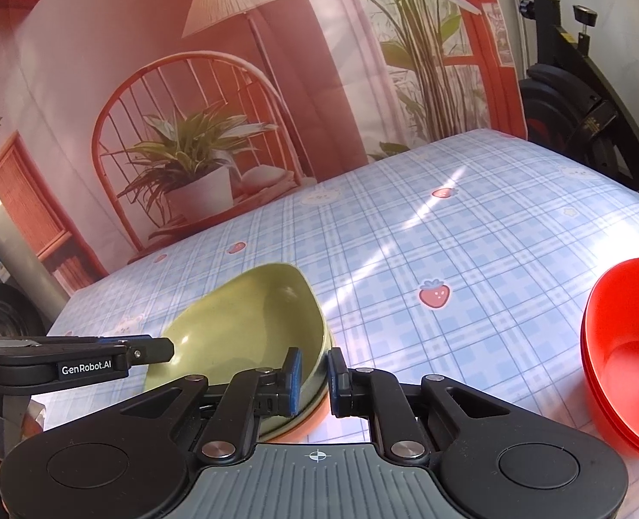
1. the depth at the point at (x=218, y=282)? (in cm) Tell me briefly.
Looks like 37.4cm.
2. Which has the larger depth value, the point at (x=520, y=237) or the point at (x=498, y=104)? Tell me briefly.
The point at (x=498, y=104) is the farther one.
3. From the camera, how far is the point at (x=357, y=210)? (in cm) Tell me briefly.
Estimated at 38.9cm.
